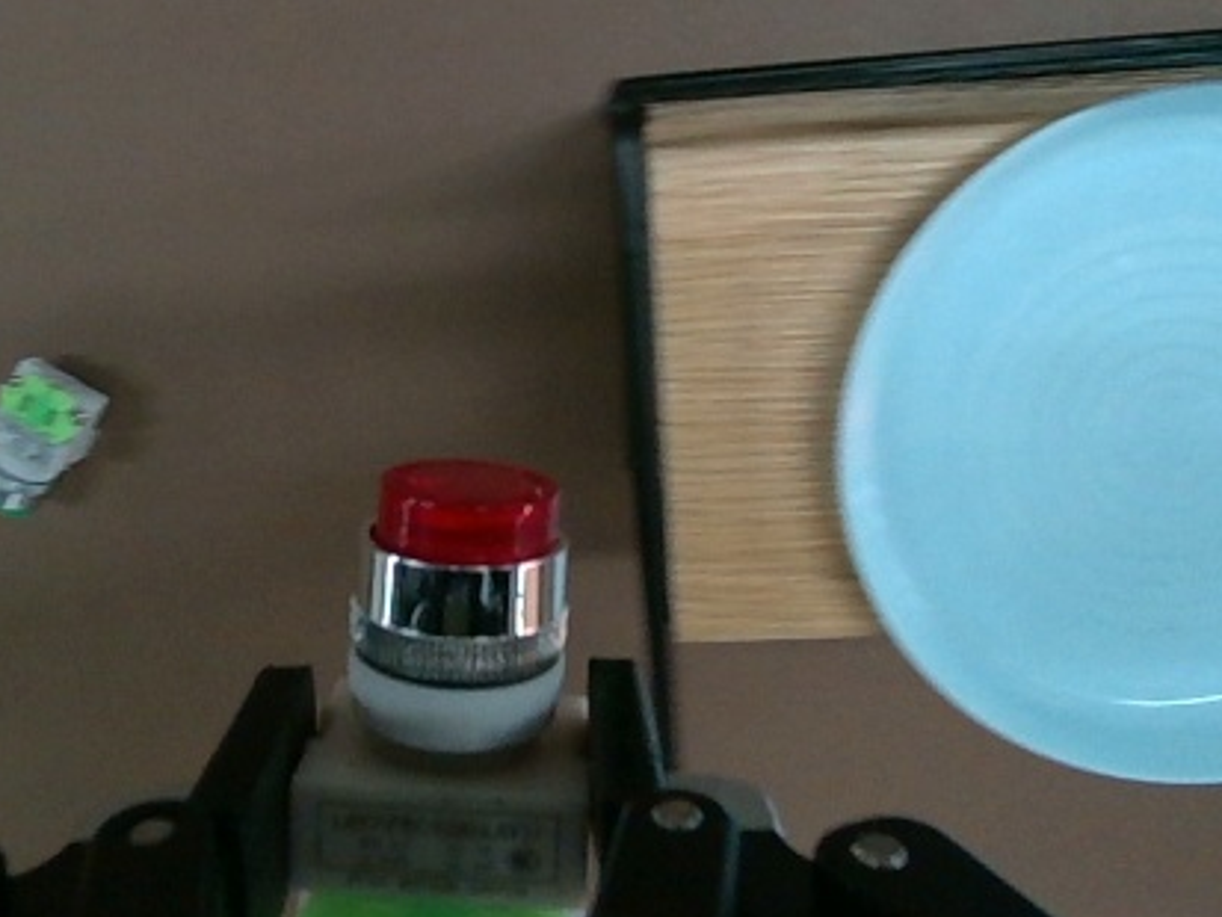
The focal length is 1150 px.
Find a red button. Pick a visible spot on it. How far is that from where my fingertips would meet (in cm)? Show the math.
Where the fingertips would meet: at (449, 727), depth: about 16.4 cm
Red button: at (466, 596), depth: about 14.4 cm
Ahead = object depth - fingertip depth = 14.4 - 16.4 = -2.0 cm
Right of the fingertips: about 0.3 cm
Down from the fingertips: about -2.4 cm
Straight-line distance = sqrt(ahead^2 + right^2 + down^2) = sqrt((-2.0)^2 + 0.3^2 + (-2.4)^2) = 3.1 cm
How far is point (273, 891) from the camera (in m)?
0.136
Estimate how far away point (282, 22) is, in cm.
46.7
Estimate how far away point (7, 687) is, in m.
0.525
